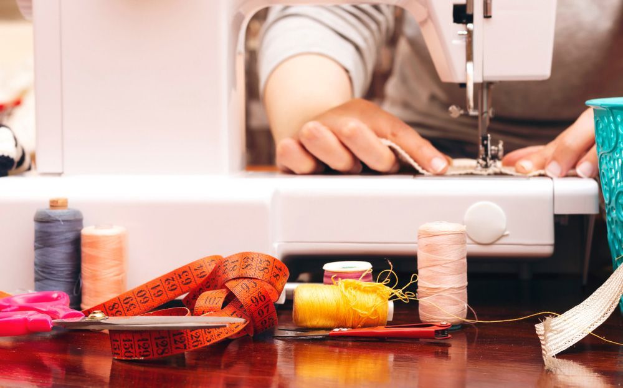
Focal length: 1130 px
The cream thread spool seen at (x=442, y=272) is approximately 3.1 centimeters in width.
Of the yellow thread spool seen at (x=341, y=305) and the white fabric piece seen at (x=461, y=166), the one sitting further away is the white fabric piece.
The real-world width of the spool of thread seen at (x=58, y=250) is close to 3.0 centimeters.
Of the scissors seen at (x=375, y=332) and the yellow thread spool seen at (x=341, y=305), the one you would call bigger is the scissors.
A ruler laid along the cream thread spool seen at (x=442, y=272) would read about 6.3 centimeters.
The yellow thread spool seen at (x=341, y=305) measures 2.9 centimeters across.
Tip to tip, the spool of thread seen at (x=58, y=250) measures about 7.5 centimeters.
